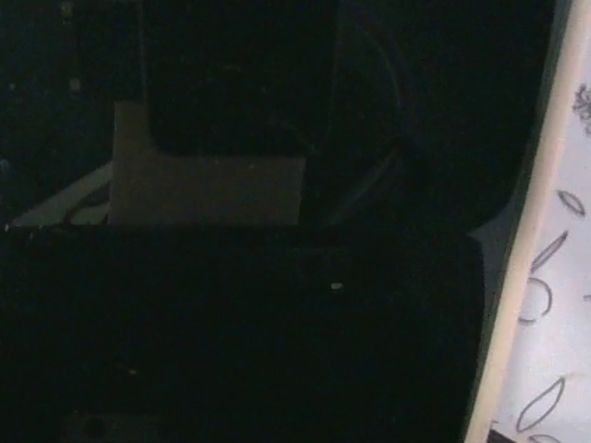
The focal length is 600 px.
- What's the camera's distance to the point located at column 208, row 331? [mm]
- 80mm
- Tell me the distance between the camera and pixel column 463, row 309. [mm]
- 85mm
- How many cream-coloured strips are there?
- There is one cream-coloured strip.
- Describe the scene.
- A large, dark, glossy surface fills most of the view, with dim shapes visible on it, including a brownish patch with straight edges. Along the right side runs a cream-coloured edge, and beyond it is a pale surface with dark leaf-like line drawings.
